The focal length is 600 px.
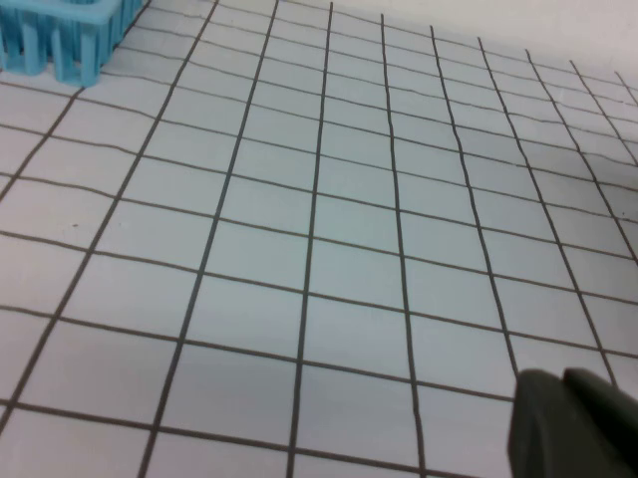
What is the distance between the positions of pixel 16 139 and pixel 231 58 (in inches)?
6.53

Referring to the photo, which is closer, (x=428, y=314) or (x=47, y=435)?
(x=47, y=435)

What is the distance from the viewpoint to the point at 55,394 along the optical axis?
0.678ft

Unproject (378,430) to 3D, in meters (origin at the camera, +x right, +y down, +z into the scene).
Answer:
(0.025, 0.069, 0.226)

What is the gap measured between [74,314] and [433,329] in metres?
0.151

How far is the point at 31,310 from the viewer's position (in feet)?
0.752

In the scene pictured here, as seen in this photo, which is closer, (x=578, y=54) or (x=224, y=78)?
(x=224, y=78)

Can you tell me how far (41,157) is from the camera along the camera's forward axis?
0.294 meters

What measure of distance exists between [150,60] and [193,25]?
2.67 inches

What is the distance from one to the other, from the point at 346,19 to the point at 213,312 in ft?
1.162

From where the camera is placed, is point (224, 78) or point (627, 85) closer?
point (224, 78)

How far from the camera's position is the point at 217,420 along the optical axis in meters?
0.213

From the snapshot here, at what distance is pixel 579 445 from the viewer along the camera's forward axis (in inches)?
3.31

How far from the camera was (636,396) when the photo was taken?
0.272 m

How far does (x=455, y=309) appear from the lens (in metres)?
0.284

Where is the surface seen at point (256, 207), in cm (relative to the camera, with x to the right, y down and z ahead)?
(-2.8, -2.0, 30.4)

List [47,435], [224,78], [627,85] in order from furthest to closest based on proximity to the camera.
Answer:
[627,85] → [224,78] → [47,435]

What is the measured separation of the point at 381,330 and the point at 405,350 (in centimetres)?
1.3

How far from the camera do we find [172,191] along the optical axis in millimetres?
298

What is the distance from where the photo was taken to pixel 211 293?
25.6 centimetres

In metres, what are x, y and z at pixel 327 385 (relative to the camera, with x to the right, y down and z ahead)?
(0.006, 0.055, 0.235)

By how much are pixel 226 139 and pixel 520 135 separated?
21.7 cm

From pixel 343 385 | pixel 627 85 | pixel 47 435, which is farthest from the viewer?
pixel 627 85
